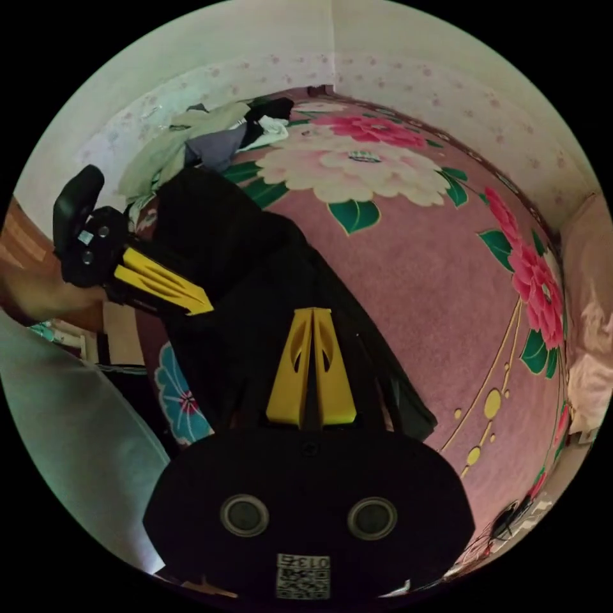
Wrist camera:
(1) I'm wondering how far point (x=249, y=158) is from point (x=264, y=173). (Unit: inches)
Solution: Roughly 7.3 inches.
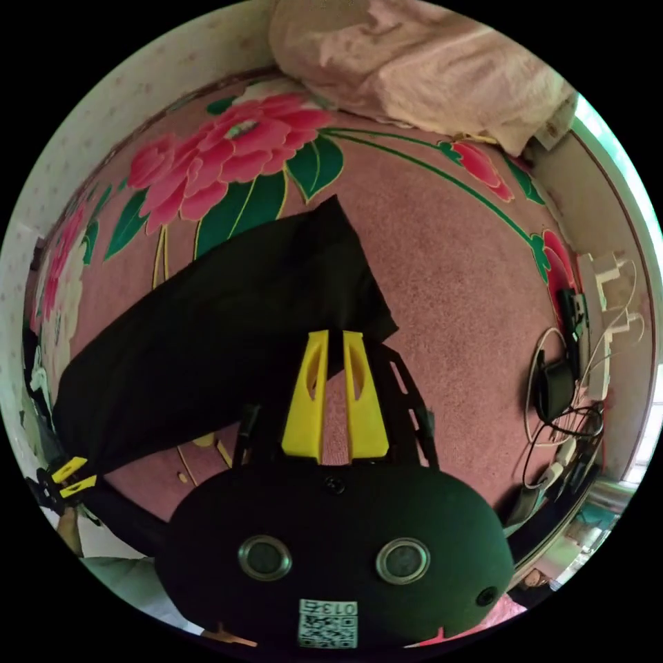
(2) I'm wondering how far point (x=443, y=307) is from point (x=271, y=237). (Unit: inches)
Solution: Roughly 9.9 inches.
